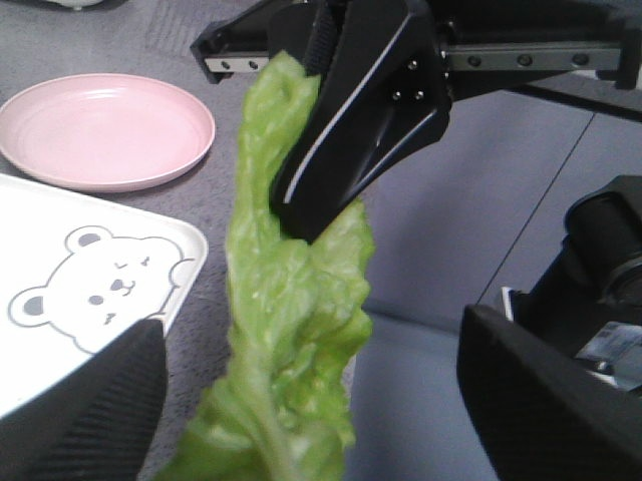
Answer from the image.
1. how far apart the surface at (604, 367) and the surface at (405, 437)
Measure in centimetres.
Around 80.4cm
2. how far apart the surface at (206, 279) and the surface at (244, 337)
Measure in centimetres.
Around 29.2cm
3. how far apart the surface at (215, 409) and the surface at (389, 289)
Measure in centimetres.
Around 128.5cm
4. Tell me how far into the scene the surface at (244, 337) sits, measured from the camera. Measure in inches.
Around 4.3in
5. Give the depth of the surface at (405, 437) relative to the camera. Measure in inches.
Around 46.4in
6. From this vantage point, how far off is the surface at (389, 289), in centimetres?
Around 136.2cm
